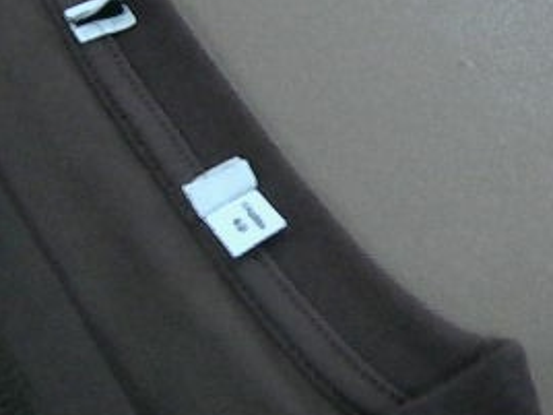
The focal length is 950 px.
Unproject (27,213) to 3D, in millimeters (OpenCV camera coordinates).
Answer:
(-49, 1, 201)

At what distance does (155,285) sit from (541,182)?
3.05 inches

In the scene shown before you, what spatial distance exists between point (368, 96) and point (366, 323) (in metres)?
0.05

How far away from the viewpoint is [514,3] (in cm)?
19.8

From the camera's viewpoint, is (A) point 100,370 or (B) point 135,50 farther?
(B) point 135,50

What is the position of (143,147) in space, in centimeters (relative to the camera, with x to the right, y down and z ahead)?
(-2.7, -1.2, 20.0)

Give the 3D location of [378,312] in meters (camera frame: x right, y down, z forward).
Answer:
(0.019, 0.020, 0.180)

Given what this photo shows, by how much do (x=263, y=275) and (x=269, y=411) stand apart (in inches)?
0.99

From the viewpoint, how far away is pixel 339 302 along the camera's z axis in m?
0.18

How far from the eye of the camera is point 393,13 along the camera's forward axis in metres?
0.20

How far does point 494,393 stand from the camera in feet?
0.54

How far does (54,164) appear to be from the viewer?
7.99 inches

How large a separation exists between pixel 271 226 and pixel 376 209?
2.1cm

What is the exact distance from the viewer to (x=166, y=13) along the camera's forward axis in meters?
0.21

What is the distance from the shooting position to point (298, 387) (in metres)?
0.18

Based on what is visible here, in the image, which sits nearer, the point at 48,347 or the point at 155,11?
the point at 48,347

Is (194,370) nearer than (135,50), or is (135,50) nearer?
(194,370)

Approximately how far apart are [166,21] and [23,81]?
0.03m

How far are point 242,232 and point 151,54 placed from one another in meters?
0.05

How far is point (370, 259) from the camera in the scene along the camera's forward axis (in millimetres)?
184

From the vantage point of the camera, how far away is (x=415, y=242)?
18.4 cm
